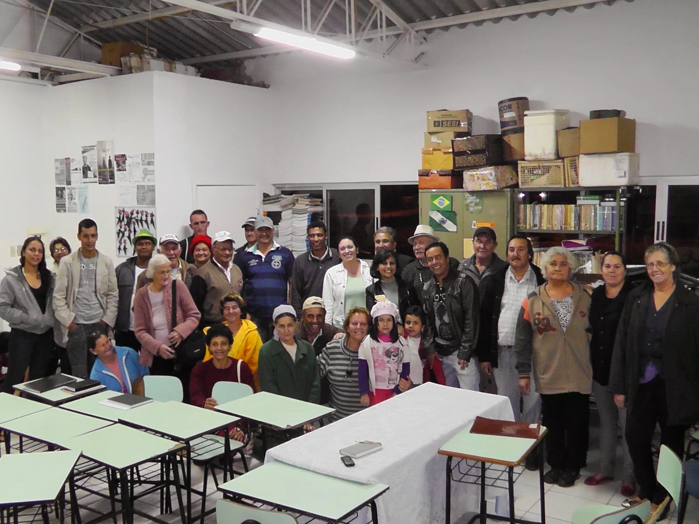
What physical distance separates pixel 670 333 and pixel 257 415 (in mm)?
2387

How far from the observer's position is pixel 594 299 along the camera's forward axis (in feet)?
14.3

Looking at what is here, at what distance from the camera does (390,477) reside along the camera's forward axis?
290 centimetres

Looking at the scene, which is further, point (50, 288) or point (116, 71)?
point (116, 71)

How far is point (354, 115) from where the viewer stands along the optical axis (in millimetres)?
7965

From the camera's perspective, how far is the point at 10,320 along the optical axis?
552 centimetres

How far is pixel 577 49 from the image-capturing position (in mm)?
6402

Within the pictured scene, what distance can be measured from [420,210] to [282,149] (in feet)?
7.87

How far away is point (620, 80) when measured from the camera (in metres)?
6.20

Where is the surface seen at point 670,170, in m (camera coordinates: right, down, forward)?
(2.86, -0.82, 6.00)

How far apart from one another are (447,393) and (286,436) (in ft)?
3.33

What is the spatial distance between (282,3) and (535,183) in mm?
3207

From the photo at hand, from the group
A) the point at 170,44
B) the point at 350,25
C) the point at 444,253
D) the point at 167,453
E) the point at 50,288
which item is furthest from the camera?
the point at 170,44

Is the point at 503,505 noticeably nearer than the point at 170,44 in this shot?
Yes

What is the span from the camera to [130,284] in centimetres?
579

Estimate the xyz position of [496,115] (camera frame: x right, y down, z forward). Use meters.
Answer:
(1.51, -1.49, 6.90)

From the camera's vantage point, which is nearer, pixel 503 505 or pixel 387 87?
pixel 503 505

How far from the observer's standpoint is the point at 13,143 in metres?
8.07

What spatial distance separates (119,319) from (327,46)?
9.78 ft

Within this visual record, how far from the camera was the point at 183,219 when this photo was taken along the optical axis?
24.9ft

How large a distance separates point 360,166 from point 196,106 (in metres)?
2.00

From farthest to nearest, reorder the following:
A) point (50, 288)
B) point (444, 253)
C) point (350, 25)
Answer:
point (350, 25) → point (50, 288) → point (444, 253)

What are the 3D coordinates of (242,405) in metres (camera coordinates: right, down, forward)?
(-0.64, 0.86, 4.04)
